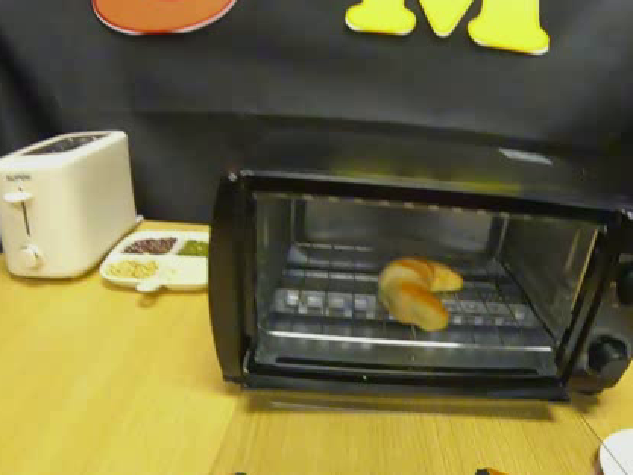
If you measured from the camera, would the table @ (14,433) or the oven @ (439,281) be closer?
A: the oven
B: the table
B
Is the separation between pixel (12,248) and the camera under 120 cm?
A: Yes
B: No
A
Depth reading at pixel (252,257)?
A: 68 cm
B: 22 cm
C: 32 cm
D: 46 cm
C
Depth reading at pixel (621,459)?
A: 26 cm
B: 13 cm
A
